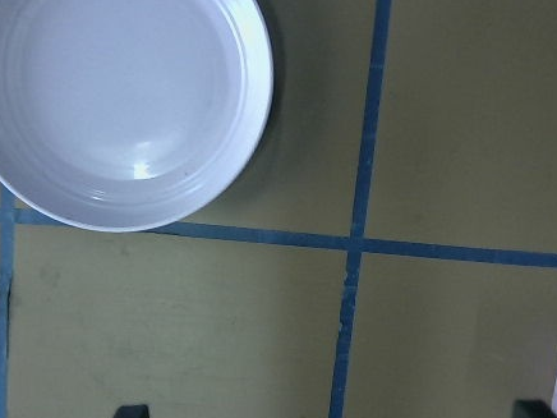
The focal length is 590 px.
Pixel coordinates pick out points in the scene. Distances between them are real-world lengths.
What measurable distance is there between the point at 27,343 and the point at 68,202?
0.110m

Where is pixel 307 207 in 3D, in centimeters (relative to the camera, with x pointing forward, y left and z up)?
(40.5, -2.0, 0.1)

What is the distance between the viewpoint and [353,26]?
0.388m

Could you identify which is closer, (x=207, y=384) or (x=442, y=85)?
(x=442, y=85)

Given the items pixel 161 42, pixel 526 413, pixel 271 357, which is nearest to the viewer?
pixel 526 413

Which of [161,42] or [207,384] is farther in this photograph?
[207,384]

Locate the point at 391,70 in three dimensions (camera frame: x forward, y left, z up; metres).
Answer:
(0.392, -0.075, 0.092)

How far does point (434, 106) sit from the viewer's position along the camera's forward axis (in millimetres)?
395

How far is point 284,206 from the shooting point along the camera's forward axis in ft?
1.329

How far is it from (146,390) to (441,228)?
0.237 meters

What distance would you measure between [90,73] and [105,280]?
14.1cm

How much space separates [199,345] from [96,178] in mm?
137

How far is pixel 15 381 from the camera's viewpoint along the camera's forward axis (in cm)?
42.4

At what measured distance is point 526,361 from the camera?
1.377 feet

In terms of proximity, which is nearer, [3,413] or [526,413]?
[526,413]

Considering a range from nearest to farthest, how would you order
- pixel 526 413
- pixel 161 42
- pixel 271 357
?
pixel 526 413, pixel 161 42, pixel 271 357

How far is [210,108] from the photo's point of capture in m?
0.392

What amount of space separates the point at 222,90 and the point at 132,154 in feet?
0.245

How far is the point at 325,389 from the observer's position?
0.423 metres

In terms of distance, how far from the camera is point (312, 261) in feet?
1.347

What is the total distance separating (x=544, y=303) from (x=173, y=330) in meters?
0.262

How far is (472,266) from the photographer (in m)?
0.410

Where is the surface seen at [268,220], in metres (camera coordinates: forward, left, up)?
(0.407, 0.007, -0.008)
